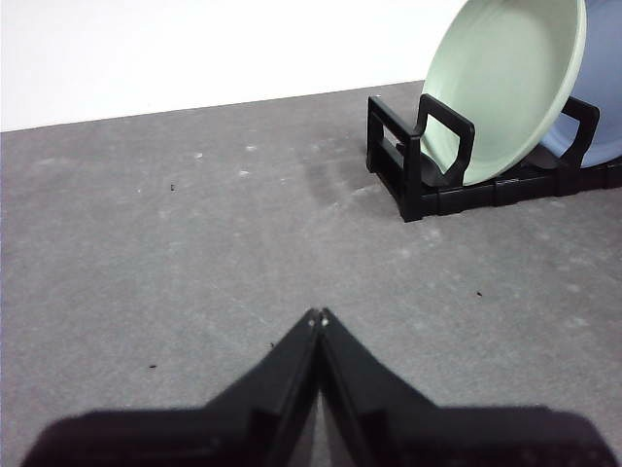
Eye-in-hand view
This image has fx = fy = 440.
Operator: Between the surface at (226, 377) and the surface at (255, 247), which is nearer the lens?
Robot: the surface at (226, 377)
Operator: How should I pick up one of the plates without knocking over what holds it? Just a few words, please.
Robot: Grip the rim, lift straight up
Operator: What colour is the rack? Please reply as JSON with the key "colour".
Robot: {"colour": "black"}
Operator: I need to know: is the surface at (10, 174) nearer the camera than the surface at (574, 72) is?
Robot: no
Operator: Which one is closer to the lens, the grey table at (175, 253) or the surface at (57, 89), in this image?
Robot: the grey table at (175, 253)
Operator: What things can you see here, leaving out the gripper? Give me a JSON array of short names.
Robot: ["green plate", "blue plate", "dish rack", "grey surface", "white wall"]
